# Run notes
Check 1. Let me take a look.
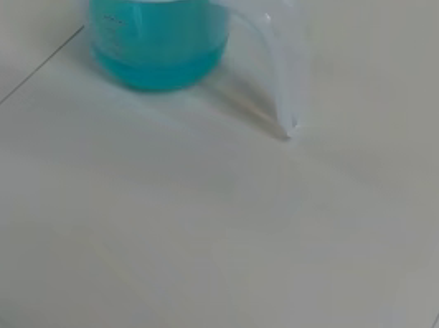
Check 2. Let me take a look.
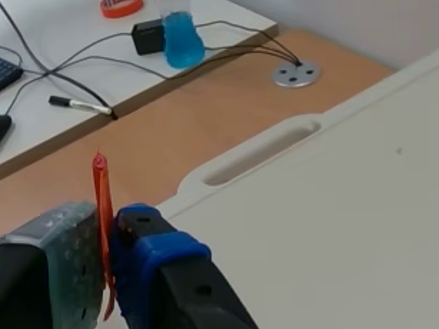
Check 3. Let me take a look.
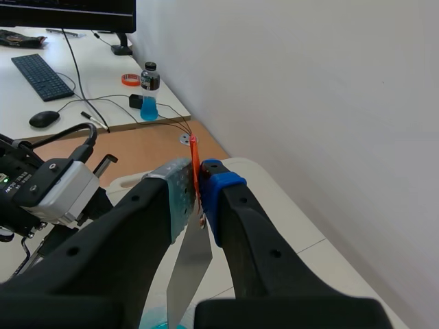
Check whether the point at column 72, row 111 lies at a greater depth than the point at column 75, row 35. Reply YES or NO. NO
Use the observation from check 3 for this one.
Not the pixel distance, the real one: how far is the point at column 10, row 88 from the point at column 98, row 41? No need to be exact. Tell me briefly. Straight line: 65 cm.
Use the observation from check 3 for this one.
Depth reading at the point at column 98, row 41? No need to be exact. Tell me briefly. It's 152 cm away.
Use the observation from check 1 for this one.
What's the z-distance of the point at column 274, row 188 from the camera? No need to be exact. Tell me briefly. 35 cm from the camera.
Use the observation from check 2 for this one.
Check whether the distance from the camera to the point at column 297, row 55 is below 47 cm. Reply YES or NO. NO
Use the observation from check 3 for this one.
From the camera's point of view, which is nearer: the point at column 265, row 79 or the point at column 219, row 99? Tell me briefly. The point at column 265, row 79.
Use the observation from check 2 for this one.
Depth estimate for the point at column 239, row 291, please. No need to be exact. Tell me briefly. That's 34 cm.
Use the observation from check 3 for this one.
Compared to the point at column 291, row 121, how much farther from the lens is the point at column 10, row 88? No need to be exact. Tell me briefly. 29 cm.
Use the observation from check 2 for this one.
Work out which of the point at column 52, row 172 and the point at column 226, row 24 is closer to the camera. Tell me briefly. Pretty sure it's the point at column 52, row 172.
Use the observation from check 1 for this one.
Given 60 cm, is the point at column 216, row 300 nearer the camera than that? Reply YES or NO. YES
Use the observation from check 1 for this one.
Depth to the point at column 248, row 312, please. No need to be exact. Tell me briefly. Around 31 cm.
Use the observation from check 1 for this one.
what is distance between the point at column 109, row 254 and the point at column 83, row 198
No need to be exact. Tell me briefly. About 3 cm.
